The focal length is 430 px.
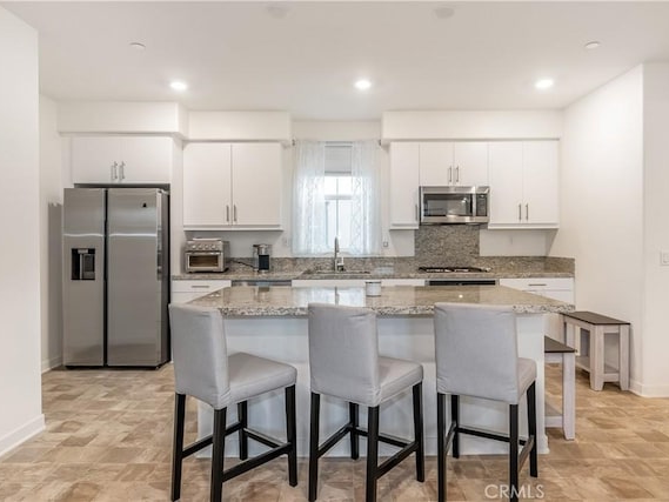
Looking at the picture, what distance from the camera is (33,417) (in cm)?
278

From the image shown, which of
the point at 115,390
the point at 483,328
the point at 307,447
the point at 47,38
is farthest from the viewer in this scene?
the point at 115,390

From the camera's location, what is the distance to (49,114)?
13.9ft

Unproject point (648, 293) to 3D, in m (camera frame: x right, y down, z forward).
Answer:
(2.45, 0.33, 3.32)

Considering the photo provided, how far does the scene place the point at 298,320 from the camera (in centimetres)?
241

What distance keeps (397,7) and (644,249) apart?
2605mm

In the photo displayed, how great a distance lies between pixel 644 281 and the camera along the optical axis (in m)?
3.32

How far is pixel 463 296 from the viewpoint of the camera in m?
2.46

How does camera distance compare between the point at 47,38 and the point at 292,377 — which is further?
the point at 47,38

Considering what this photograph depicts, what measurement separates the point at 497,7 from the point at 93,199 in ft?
12.2

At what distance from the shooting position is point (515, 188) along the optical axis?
464 cm

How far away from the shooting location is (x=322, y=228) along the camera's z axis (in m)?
4.95

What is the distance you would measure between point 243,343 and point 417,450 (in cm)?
108

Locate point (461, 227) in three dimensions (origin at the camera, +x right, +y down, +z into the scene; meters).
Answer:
(1.48, -0.27, 4.99)

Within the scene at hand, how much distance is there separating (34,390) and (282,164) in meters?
3.16

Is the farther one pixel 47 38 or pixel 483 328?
pixel 47 38

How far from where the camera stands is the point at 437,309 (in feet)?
6.44

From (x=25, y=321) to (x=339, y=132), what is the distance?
3.51 m

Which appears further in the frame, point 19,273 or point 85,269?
point 85,269

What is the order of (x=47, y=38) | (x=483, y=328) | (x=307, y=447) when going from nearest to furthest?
(x=483, y=328)
(x=307, y=447)
(x=47, y=38)

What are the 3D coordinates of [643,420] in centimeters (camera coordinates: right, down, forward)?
(210, 115, 289)

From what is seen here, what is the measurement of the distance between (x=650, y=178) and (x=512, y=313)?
238 cm

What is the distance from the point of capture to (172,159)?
14.3 feet
